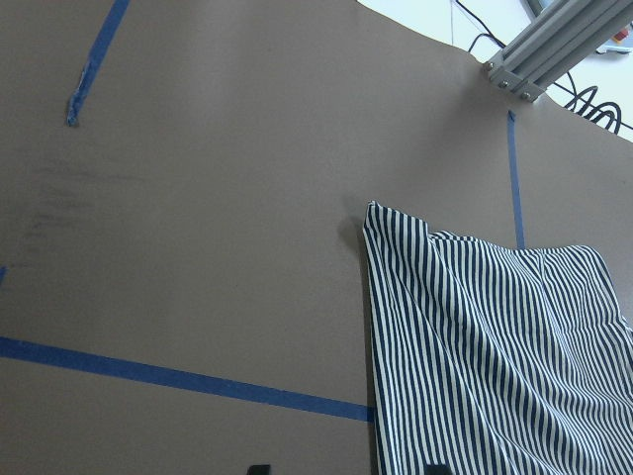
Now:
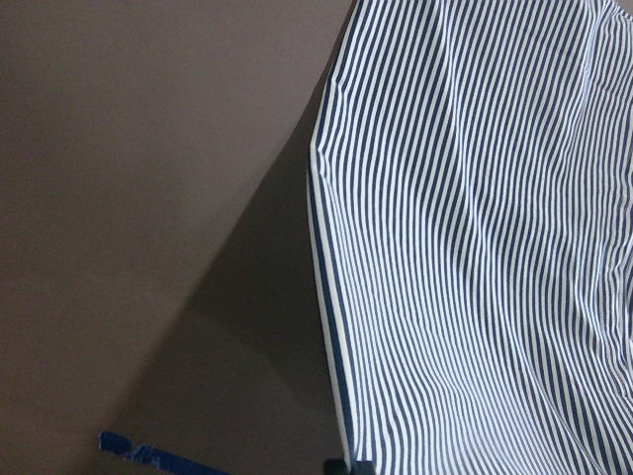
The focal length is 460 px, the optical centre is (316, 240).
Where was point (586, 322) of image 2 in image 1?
out of view
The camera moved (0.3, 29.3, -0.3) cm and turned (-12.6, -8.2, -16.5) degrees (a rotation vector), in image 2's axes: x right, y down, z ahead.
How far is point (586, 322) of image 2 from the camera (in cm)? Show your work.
Same point in image 1: out of view, so can't triangulate
Depth by eye ~ 37.1 cm
